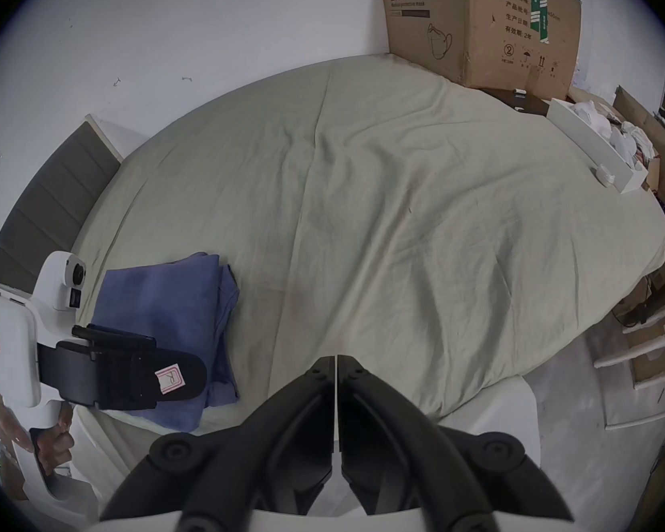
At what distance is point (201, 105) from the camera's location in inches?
30.74

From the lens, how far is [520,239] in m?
0.193

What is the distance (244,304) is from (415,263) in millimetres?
173

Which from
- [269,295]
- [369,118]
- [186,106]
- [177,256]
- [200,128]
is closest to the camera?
[269,295]

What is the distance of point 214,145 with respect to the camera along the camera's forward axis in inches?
17.12

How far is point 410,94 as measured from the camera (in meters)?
0.396

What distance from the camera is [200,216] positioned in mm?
307

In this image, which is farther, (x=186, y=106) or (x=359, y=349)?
(x=186, y=106)

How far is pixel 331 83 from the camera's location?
1.677ft

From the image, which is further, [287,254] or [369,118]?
[369,118]

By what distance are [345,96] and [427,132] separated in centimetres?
24.9

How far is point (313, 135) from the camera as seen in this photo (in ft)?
1.154

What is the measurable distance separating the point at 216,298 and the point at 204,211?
172 mm

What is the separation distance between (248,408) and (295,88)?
0.756 m

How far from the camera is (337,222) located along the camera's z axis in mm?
246

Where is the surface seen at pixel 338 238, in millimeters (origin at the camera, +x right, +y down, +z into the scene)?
(6, -29, 235)

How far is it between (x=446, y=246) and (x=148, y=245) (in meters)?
0.445

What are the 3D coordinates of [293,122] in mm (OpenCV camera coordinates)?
(-80, -289, 397)

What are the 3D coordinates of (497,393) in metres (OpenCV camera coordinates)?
(0.139, 0.108, 0.138)

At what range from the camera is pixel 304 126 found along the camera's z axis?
0.378 m

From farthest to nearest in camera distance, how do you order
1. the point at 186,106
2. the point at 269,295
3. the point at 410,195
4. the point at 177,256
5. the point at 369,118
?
the point at 186,106 > the point at 369,118 > the point at 177,256 > the point at 410,195 > the point at 269,295

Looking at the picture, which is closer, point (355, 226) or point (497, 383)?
point (497, 383)

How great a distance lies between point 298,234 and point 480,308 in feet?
0.652
